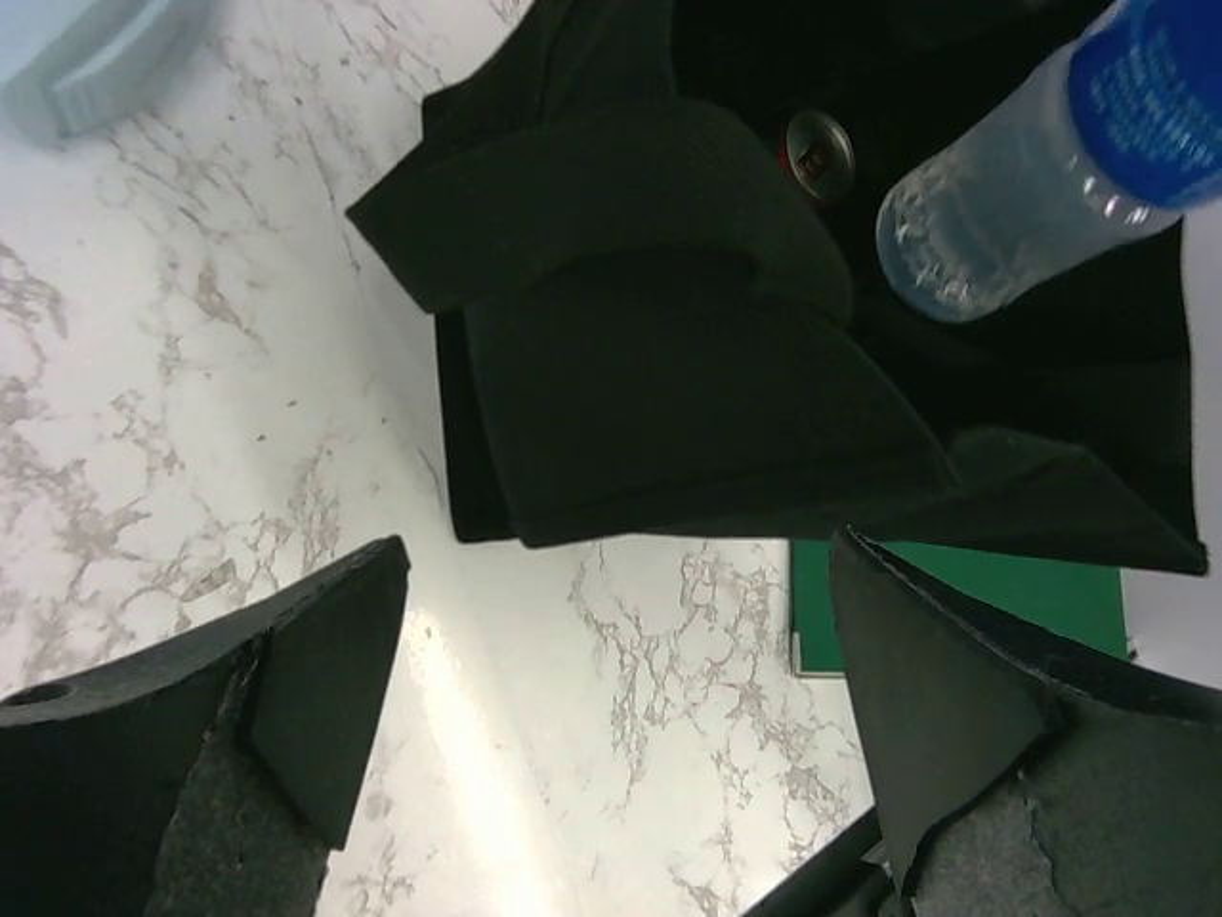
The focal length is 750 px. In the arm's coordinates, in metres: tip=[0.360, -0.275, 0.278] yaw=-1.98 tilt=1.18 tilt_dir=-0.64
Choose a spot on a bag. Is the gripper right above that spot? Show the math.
Bag: at (650, 381)
Spot straight below the gripper: (359, 610)
Gap right in the image ≈ 0.053 m
Gap up in the image ≈ 0.069 m
Image right, in the arm's axes = (cos(yaw), sin(yaw)) = (cos(-1.98), sin(-1.98)) = (-0.398, -0.917)
Image up, in the arm's axes = (-sin(yaw), cos(yaw)) = (0.917, -0.398)
Move = gap right × image right + gap up × image up = 0.053 × (-0.398, -0.917) + 0.069 × (0.917, -0.398) = (0.042, -0.076) m
New position = tip + move = (0.360, -0.275) + (0.042, -0.076) = (0.402, -0.351) m
Length of the move = √(0.042² + (-0.076)²) = 0.087 m
Lined up (within 0.02 m)? 0.087 ≥ 0.02, so no
